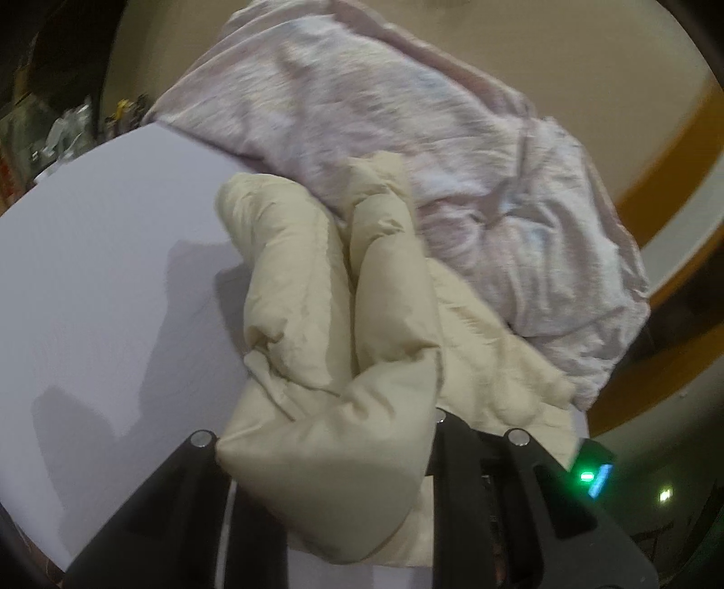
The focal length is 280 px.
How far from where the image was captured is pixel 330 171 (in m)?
0.34

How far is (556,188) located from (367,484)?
1.618ft

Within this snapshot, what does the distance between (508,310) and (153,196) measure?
527mm

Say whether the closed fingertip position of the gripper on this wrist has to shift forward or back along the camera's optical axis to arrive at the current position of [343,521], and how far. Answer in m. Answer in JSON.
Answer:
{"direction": "back", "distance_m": 0.070}

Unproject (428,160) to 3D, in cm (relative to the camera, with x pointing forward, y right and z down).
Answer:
(33.3, 9.1, -18.0)

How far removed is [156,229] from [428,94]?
0.37 metres

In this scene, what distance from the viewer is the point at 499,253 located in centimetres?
39.5

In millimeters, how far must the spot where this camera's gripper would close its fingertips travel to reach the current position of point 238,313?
139

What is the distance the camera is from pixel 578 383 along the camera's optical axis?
47.2 centimetres

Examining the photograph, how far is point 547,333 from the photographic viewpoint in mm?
439

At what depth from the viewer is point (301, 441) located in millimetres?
66

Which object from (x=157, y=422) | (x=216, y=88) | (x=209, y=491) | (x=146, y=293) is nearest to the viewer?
(x=209, y=491)

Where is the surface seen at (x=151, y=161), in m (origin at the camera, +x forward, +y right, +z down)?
(0.246, -0.263, -0.168)

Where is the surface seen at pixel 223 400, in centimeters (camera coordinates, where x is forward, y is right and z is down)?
(17.6, -10.1, 7.7)

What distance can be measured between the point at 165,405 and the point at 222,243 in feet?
0.54

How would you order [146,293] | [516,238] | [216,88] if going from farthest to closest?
[516,238]
[216,88]
[146,293]

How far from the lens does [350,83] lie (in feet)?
0.93

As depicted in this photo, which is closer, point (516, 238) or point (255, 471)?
point (255, 471)

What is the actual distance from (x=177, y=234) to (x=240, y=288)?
89 millimetres

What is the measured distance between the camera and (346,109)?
0.987ft

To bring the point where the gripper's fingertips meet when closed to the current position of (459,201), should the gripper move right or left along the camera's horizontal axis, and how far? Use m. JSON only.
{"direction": "right", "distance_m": 0.143}

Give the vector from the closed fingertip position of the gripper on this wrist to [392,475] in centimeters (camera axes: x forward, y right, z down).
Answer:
(-7.1, 0.8, 1.1)

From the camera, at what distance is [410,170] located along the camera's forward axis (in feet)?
1.09

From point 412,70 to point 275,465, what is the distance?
0.43 m

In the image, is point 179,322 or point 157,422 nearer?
point 157,422

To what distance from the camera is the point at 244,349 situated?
207 mm

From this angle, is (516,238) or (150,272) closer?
(150,272)
